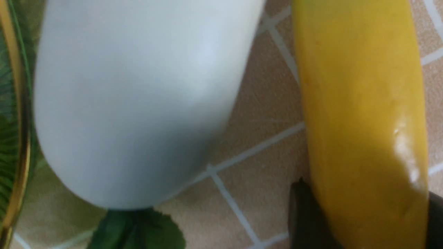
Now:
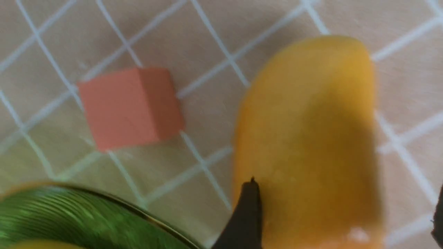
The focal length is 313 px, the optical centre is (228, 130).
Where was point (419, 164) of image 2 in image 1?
out of view
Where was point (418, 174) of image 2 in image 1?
out of view
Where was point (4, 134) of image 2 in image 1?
out of view
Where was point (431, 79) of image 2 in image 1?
out of view
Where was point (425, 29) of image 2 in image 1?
out of view
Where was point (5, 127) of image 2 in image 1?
out of view
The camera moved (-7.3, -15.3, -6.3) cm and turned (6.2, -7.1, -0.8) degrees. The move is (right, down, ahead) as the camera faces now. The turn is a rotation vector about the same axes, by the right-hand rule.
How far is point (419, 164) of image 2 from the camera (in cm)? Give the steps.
Same point in image 1: out of view, so can't triangulate
Depth: about 16.8 cm
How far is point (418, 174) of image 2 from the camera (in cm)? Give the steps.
Same point in image 1: out of view, so can't triangulate
Depth: about 16.8 cm
